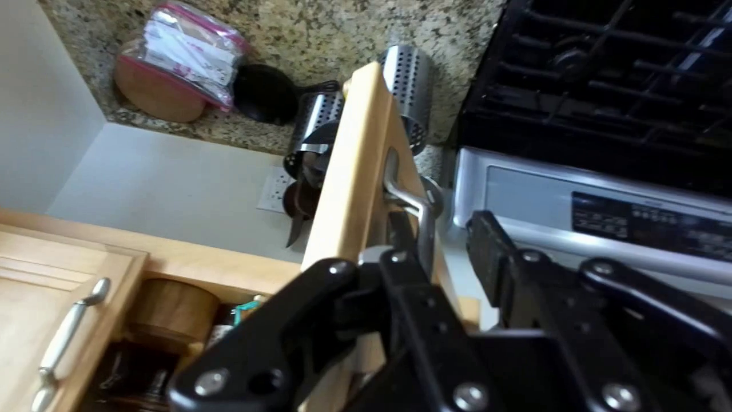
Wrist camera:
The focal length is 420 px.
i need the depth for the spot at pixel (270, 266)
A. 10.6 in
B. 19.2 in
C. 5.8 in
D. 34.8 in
B
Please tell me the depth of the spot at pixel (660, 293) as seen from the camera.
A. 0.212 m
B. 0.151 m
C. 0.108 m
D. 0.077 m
C
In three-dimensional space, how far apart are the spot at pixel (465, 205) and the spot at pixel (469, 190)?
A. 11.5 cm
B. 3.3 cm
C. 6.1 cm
B
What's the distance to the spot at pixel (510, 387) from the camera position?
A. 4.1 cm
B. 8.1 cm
B
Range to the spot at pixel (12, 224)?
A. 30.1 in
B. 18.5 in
B
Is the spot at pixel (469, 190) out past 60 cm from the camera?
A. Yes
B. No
A
